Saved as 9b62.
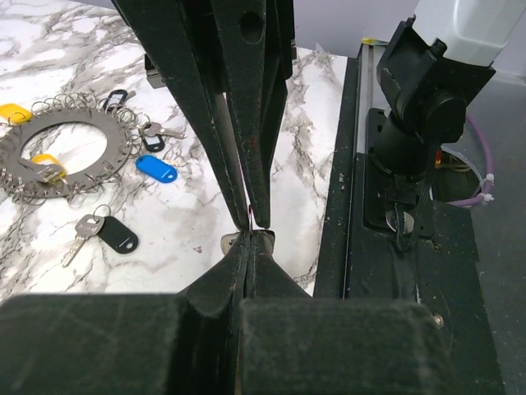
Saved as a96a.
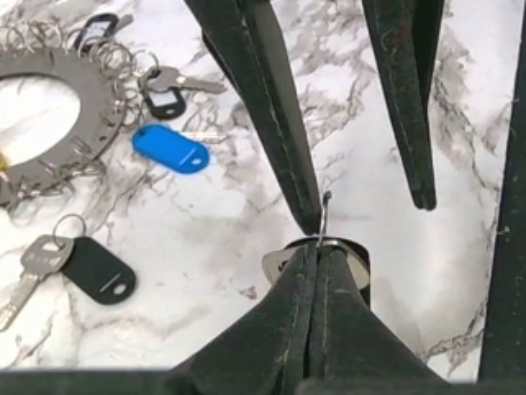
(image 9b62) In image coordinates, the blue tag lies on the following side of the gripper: left.
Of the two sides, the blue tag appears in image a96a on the left.
